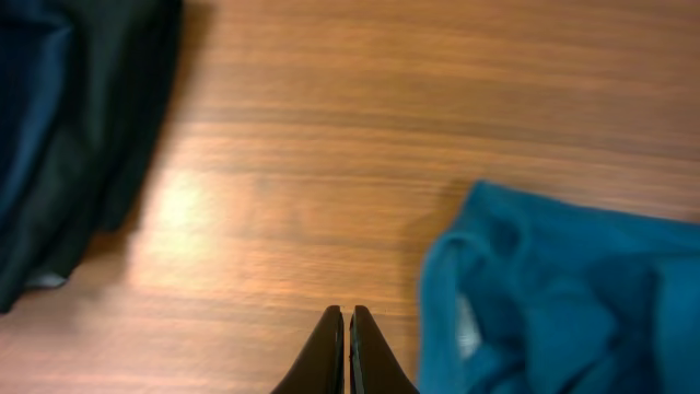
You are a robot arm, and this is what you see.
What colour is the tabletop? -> The tabletop is brown.
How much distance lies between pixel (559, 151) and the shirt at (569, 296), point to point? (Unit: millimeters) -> 119 millimetres
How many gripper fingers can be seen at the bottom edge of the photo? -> Two fingers.
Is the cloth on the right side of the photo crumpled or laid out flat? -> It is crumpled.
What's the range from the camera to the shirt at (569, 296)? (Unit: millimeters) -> 280 millimetres
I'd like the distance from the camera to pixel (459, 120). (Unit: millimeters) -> 303 millimetres
